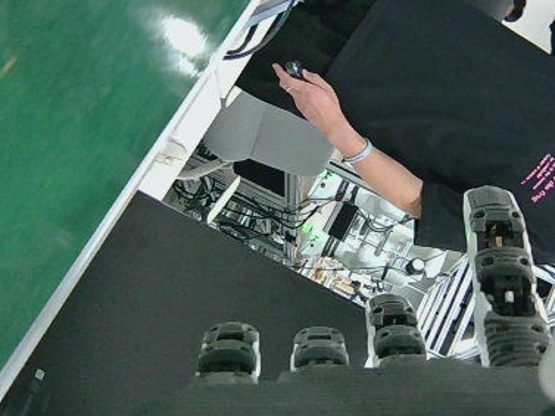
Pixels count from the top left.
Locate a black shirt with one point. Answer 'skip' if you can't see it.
(x=470, y=116)
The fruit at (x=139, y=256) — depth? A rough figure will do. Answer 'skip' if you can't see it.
skip
